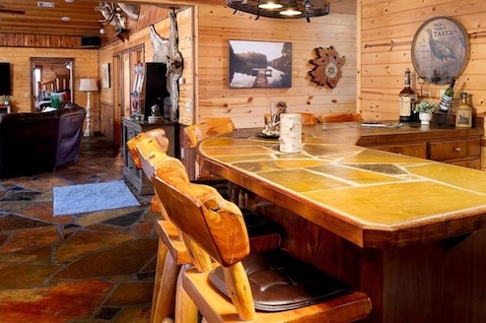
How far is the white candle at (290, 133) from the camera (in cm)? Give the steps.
Endpoints: (290, 113), (290, 153)
Physical span ≈ 18.6 cm
Span in pixels = 153 − 113 = 40 px
Focal length ≈ 450 px
Distance = focal length × physical span ÷ span in pixels = 450 × 18.6 ÷ 40 = 209.2 cm
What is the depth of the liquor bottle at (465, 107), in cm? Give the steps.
Endpoints: (463, 92), (463, 127)
Physical span ≈ 28.8 cm
Span in pixels = 127 − 92 = 35 px
Distance = focal length × physical span ÷ span in pixels = 450 × 28.8 ÷ 35 = 370.3 cm
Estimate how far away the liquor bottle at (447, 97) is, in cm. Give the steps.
Endpoints: (453, 78), (443, 112)
Physical span ≈ 30.1 cm
Span in pixels = √((453 − 443)² + (112 − 78)²) = 35 px
Distance = focal length × physical span ÷ span in pixels = 450 × 30.1 ÷ 35 = 387.0 cm
